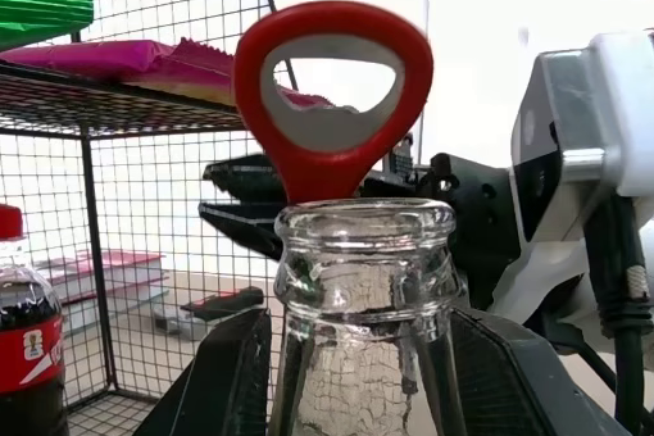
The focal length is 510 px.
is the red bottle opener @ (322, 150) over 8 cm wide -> Nope.
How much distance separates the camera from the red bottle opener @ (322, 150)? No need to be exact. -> About 9 cm.
